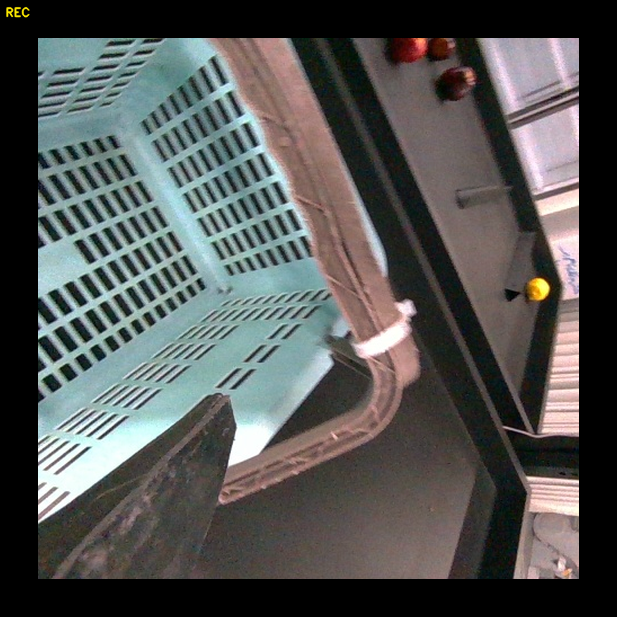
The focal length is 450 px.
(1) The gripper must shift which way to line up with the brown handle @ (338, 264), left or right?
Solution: left
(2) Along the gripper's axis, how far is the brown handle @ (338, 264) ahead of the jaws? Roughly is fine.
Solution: 0.10 m
